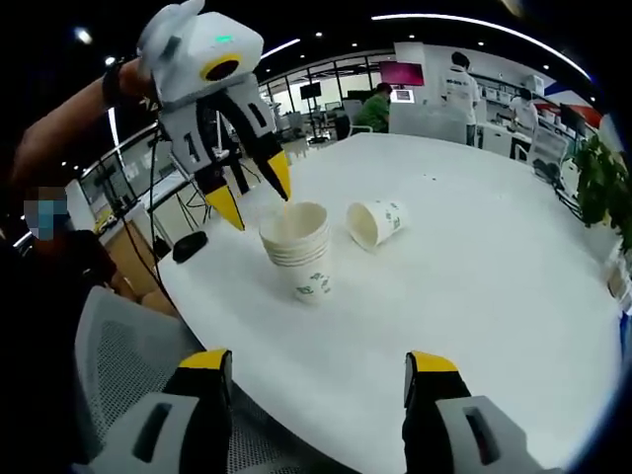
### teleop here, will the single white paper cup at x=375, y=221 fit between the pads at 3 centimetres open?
no

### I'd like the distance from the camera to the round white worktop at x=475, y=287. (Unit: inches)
8.8 inches

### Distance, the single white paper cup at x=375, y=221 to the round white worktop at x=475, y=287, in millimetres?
177 millimetres

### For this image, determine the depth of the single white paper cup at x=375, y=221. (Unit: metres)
0.288 metres

